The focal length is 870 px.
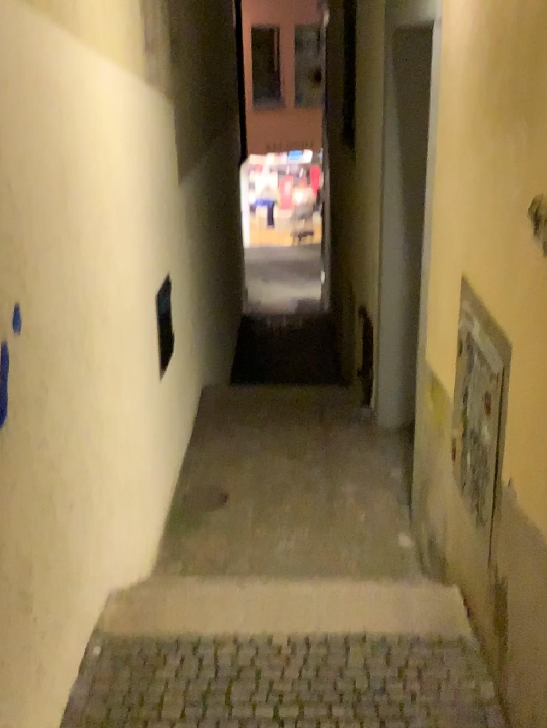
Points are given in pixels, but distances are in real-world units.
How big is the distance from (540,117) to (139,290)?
232cm

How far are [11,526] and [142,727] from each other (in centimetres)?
82

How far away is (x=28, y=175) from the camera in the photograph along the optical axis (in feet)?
7.88

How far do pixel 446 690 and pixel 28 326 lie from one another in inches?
66.0

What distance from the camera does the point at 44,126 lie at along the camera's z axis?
258 cm

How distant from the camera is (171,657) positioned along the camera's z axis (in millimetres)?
2971

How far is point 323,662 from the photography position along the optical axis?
2924 mm

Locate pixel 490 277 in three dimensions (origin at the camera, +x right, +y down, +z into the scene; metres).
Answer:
(0.71, -0.28, 2.82)

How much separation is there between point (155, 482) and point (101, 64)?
2122 millimetres

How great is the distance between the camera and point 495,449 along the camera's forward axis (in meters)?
2.77

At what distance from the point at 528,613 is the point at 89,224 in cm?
196

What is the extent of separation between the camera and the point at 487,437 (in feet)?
9.38

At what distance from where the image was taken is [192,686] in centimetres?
279

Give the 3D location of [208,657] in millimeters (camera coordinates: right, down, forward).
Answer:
(-222, 1008, 2967)

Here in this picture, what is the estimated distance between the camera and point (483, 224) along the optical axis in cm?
295

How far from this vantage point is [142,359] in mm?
4220

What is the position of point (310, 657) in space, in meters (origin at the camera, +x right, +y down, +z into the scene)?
(0.13, 1.01, 2.95)
